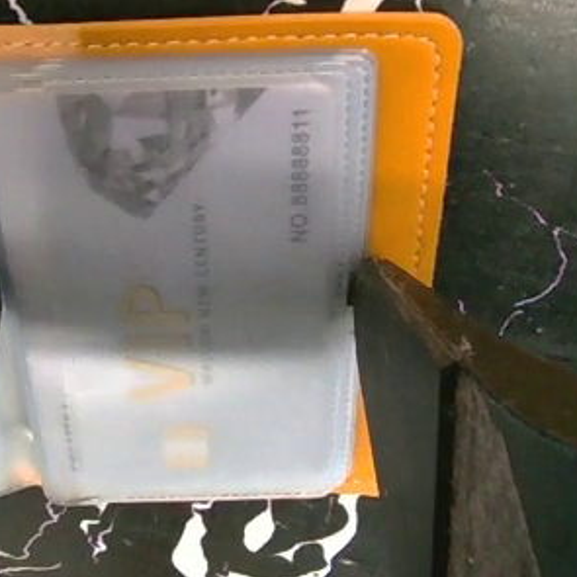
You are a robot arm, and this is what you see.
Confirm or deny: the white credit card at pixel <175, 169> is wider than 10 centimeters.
no
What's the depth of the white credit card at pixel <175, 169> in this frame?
14 centimeters
